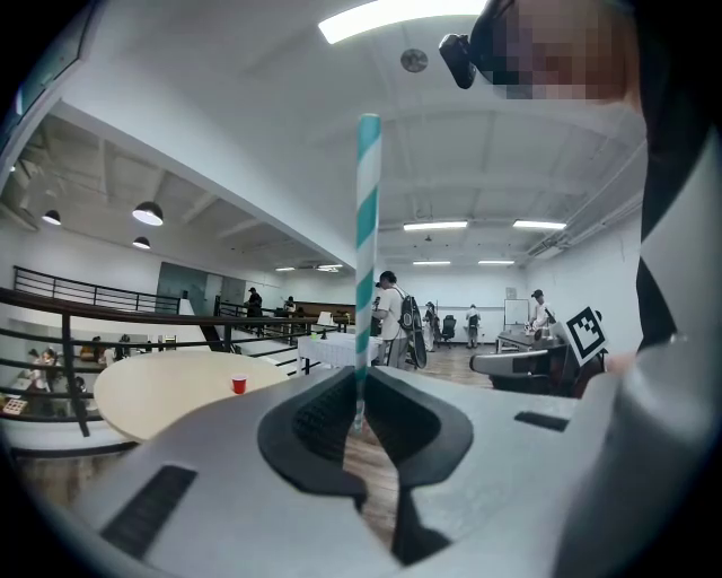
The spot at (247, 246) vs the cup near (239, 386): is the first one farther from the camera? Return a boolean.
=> true
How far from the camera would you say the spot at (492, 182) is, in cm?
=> 247.6 cm
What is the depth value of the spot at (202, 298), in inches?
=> 209.4 in
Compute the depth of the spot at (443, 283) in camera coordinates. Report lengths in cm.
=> 600.9 cm
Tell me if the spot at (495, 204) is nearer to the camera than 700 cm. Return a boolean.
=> true
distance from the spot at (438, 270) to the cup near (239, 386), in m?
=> 6.650 m
